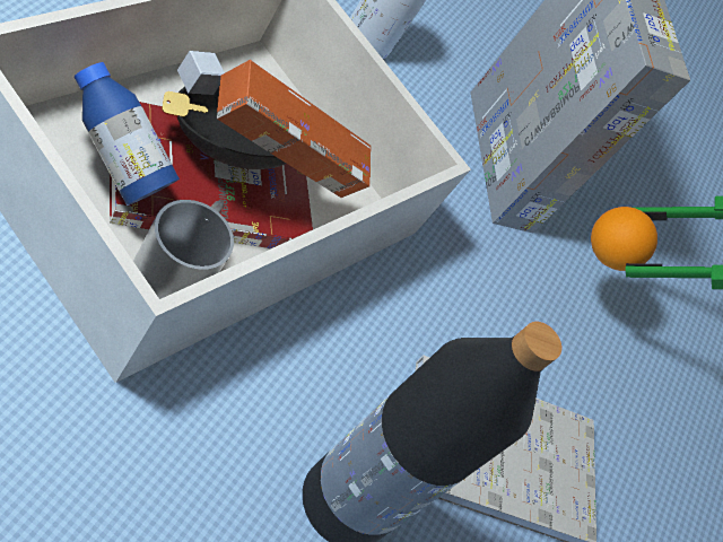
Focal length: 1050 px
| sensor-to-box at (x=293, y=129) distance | 950 millimeters |
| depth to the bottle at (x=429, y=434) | 763 millimeters |
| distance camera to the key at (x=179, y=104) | 1009 millimeters |
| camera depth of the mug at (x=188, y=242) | 966 millimeters |
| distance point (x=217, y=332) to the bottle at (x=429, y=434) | 289 millimeters |
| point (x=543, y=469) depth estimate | 1045 millimeters |
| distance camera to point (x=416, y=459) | 785 millimeters |
